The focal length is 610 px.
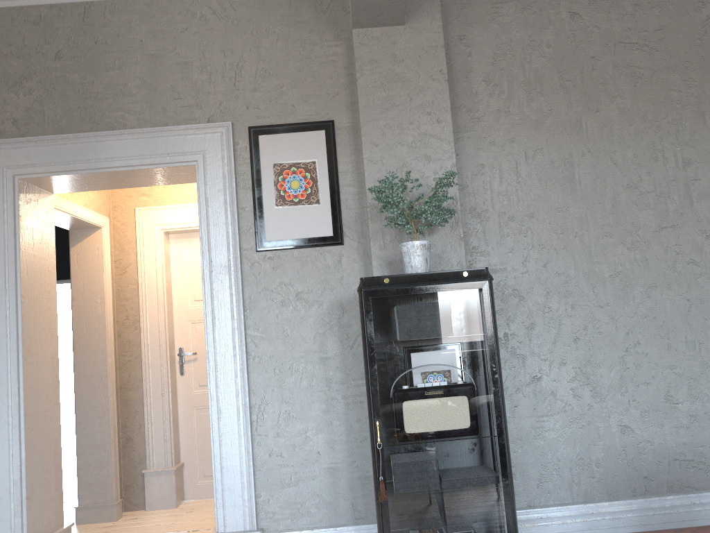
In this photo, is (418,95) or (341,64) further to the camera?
(341,64)

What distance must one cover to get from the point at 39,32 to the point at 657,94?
3364mm

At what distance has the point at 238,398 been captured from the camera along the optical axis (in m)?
3.12

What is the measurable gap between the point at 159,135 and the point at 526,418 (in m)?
2.42

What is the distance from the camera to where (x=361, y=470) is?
3.11 m

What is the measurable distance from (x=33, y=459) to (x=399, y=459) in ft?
6.53

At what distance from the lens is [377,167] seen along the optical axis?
3.07m

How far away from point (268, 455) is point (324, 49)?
2161mm

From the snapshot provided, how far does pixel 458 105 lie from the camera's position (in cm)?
332

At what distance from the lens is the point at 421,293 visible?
8.48ft

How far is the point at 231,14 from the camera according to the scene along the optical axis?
335 centimetres

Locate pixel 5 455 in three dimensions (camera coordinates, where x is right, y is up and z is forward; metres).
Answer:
(-1.87, -0.94, 3.07)

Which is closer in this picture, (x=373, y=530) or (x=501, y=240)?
(x=373, y=530)

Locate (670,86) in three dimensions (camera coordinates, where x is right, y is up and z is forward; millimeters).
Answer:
(1574, 981, 3349)

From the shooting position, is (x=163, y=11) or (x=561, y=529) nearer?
(x=561, y=529)

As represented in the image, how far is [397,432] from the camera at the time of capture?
2.52 meters

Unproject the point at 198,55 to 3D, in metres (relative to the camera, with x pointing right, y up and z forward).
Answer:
(-0.99, 1.14, 3.32)

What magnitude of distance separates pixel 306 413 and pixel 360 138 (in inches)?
57.3

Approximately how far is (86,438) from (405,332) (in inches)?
128

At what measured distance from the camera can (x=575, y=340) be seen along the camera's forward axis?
3.19m

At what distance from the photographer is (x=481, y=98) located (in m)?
3.32
